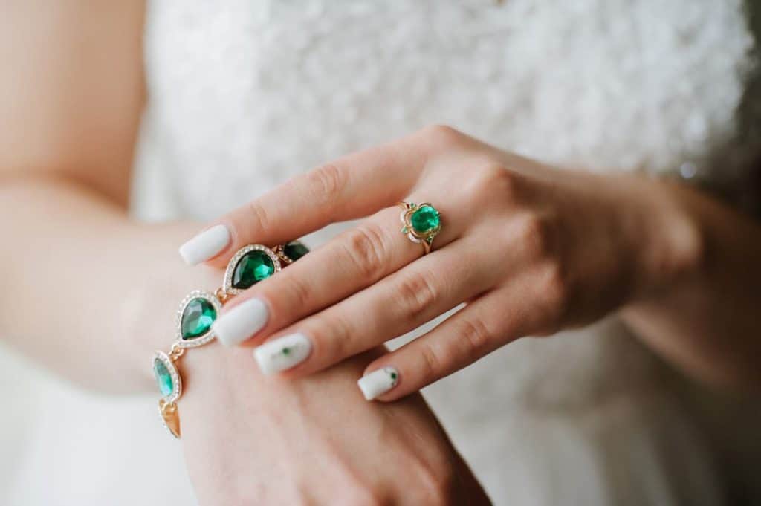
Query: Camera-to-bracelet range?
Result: 28.6 centimetres.
